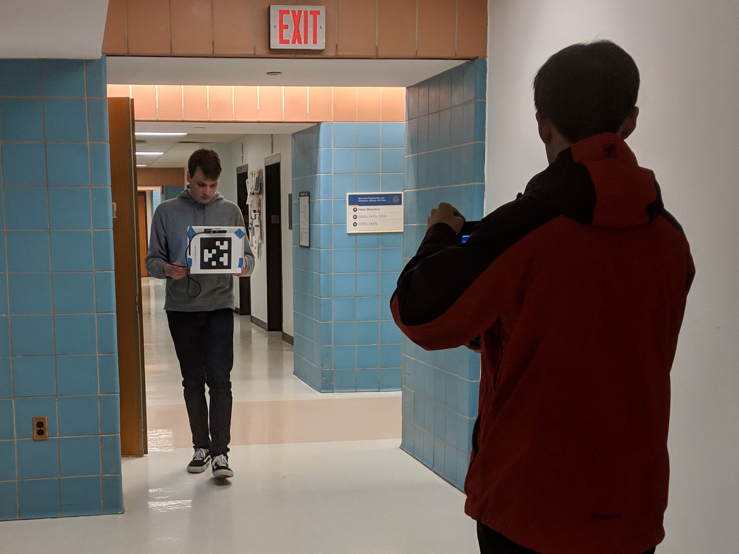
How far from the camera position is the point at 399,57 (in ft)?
11.3

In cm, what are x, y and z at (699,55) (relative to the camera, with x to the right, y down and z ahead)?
(91, -61, 206)

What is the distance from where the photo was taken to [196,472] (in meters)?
3.88

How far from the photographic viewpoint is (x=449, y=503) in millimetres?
3445

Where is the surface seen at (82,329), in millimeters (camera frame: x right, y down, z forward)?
(-1234, 227, 3219)

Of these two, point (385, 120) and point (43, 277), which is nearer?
point (43, 277)

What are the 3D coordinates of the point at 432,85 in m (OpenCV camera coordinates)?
(0.33, -1.01, 3.94)

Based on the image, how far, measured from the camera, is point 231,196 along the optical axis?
38.8 feet

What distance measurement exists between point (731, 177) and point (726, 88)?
234mm

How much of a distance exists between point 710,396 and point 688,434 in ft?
0.52

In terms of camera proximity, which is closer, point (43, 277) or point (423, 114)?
point (43, 277)

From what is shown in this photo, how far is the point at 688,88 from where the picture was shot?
82.7 inches

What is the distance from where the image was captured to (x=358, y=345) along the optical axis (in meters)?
5.90

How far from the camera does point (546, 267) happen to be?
1.13m

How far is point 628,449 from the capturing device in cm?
116

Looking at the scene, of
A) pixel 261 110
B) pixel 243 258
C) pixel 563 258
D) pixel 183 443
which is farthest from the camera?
pixel 261 110

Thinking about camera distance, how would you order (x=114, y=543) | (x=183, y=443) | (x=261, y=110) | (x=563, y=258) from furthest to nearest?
(x=261, y=110) → (x=183, y=443) → (x=114, y=543) → (x=563, y=258)

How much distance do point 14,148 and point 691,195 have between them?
2.59 metres

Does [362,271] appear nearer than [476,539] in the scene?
No

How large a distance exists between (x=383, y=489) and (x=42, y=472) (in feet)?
5.09

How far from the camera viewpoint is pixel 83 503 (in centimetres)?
328

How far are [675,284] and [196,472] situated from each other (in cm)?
319

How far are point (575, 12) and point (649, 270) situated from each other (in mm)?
1862
